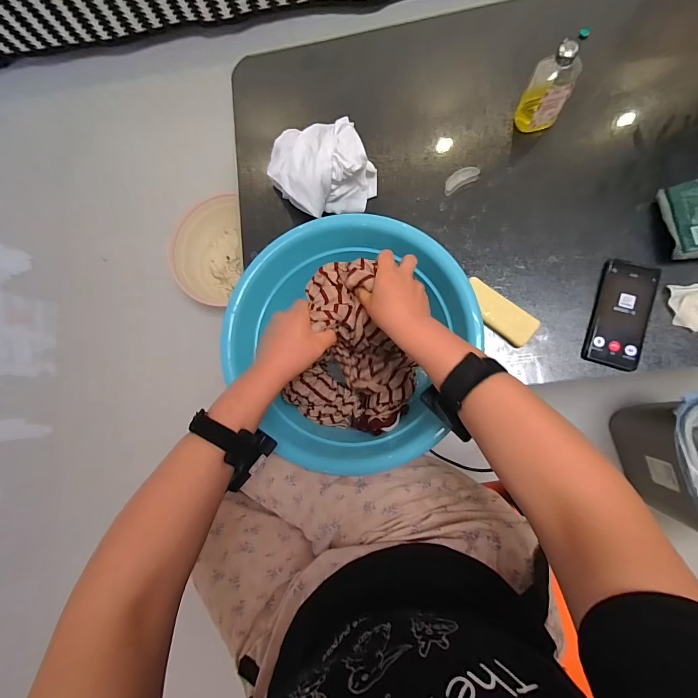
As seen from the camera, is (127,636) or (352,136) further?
(352,136)

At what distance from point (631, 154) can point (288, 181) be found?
564 mm

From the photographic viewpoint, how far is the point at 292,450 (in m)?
0.507

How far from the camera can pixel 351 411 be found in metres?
0.568

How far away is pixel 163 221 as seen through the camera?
1.685 meters

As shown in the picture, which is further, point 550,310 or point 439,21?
point 439,21

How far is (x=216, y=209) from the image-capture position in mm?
1146

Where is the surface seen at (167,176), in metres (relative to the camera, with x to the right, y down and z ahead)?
(-0.787, -0.751, 1.599)

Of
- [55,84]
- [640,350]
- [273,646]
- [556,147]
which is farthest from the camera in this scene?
[55,84]

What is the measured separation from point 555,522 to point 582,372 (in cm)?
38.0

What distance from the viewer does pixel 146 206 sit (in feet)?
5.271

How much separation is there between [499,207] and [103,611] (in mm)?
700

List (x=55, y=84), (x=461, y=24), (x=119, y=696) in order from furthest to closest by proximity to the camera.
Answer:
(x=55, y=84)
(x=461, y=24)
(x=119, y=696)

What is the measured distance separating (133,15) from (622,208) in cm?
150.3

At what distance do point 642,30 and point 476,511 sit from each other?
85.6cm

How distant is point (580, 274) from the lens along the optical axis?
59.2cm

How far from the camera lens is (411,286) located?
43.7cm

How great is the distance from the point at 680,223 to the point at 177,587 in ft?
2.559

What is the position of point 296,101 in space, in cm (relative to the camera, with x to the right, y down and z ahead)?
(-10.8, -50.7, 75.3)

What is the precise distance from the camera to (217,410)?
37.1 centimetres

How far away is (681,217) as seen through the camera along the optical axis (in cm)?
54.6

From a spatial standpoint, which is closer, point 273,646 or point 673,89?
point 273,646

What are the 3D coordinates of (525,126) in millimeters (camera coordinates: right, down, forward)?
(295, -373, 617)
